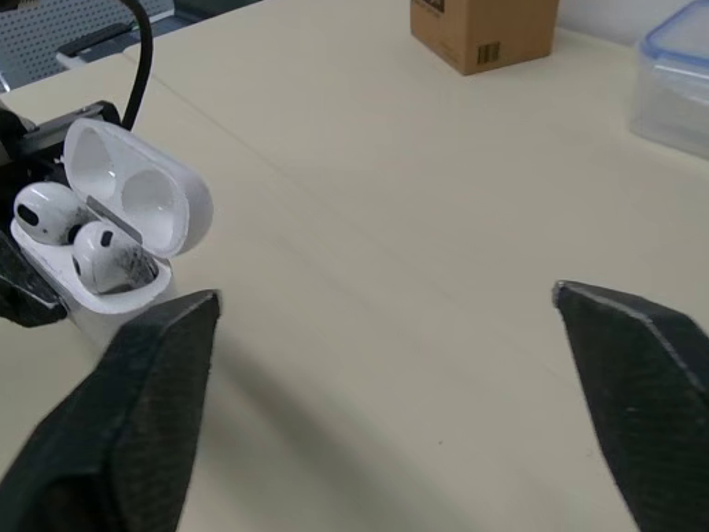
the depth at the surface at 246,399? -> 291 millimeters
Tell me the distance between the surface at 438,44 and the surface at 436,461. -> 464 millimeters
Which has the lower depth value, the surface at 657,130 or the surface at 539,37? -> the surface at 657,130
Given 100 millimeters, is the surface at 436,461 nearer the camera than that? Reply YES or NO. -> NO
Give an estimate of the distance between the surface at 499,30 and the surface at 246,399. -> 436 millimeters
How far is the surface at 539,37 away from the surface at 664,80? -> 178 millimeters
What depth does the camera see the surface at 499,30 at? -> 524 millimeters
